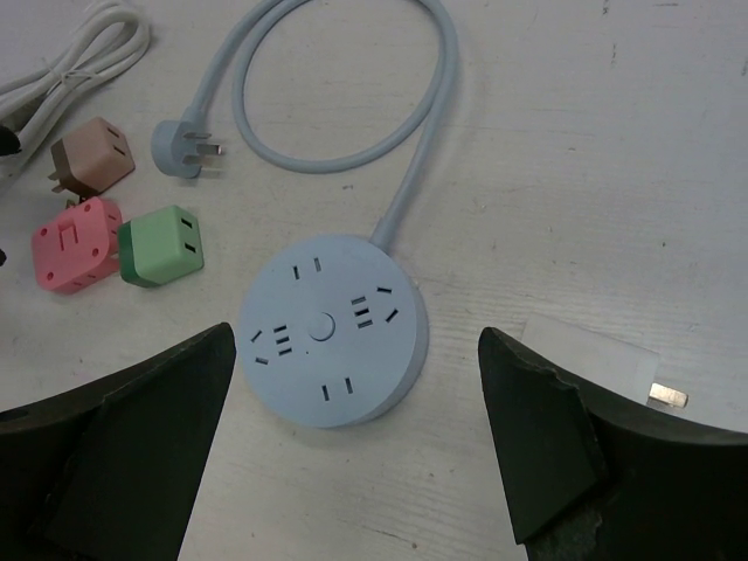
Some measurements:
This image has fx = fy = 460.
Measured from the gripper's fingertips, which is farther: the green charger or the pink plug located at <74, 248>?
pink plug

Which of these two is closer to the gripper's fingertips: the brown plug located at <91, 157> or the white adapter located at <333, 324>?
white adapter

